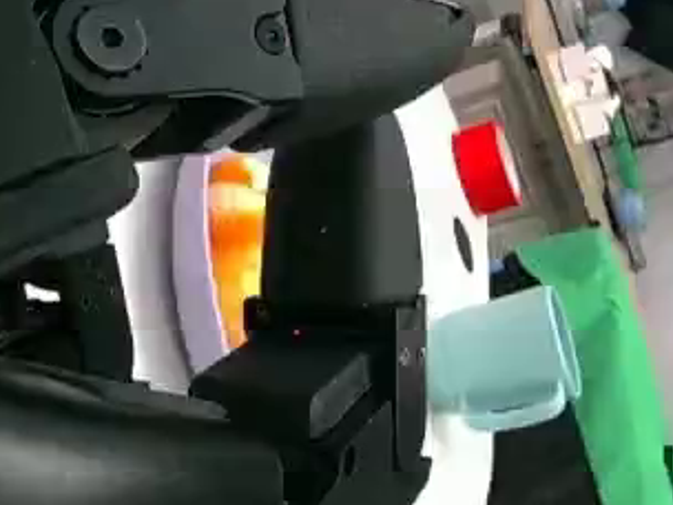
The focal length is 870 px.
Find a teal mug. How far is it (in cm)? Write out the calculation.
Position in the image: (501, 368)
Edge pixels: (485, 305), (515, 425)
Span in pixels = √((515 - 485)² + (425 - 305)²) = 124 px
Actual span ≈ 8.4 cm
Distance from the camera = focal length × actual span / span in pixels = 870 × 8.4 / 124 = 58.9 cm
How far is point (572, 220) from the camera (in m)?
2.135
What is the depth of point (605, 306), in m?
1.137
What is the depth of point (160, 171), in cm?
33.2
